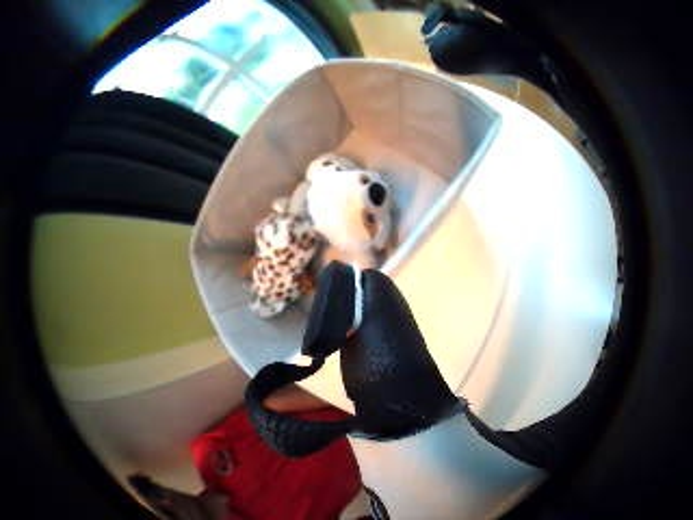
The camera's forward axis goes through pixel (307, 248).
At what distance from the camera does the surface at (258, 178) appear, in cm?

25.0cm, roughly.

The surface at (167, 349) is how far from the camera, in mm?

331mm or so.

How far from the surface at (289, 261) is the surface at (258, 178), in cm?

Estimated: 14.0cm.

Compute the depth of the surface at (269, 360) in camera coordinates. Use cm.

Roughly 18.0cm from the viewpoint.

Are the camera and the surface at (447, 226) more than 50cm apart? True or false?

False

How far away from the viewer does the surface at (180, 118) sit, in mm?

Around 342mm.

